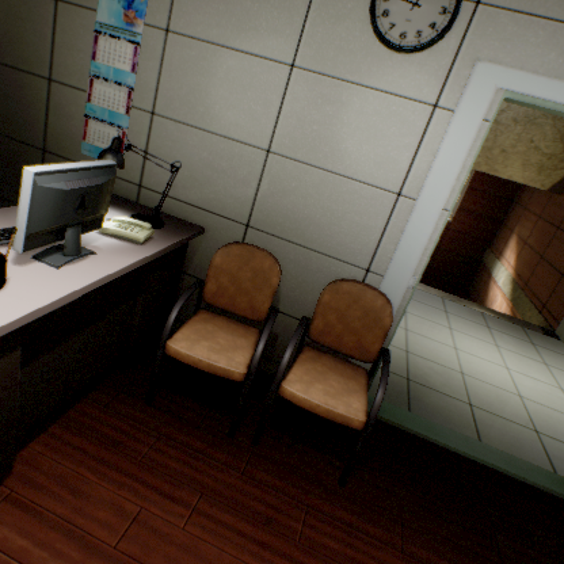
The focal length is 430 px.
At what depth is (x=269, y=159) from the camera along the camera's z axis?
2660mm

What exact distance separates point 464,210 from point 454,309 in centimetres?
537

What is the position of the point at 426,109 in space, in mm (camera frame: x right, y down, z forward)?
(762, -928, 2380)

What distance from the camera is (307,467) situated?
2.42 meters

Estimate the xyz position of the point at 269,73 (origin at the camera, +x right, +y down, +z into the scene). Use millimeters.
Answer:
(-84, -1212, 2507)

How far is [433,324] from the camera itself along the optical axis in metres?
4.92

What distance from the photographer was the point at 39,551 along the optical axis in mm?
1590

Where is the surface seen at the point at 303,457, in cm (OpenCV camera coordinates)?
(11, 99, 248)

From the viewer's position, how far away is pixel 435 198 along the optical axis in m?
2.49

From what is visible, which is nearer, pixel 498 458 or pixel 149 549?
pixel 149 549

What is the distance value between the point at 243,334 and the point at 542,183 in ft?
22.6

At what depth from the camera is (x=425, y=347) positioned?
4.31m

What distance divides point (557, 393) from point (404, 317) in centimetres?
151

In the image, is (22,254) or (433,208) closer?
(22,254)

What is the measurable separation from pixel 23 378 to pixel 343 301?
5.60ft

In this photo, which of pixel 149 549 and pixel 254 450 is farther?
pixel 254 450

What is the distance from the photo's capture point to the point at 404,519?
7.59 ft

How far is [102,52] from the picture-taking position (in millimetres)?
2684

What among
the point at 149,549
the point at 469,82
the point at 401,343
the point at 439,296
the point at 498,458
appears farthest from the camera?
the point at 439,296

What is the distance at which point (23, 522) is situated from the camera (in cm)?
166

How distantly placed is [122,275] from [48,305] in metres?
0.67

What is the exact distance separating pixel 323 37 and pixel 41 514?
268cm

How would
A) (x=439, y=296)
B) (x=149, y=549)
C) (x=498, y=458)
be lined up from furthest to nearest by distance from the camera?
(x=439, y=296) > (x=498, y=458) > (x=149, y=549)
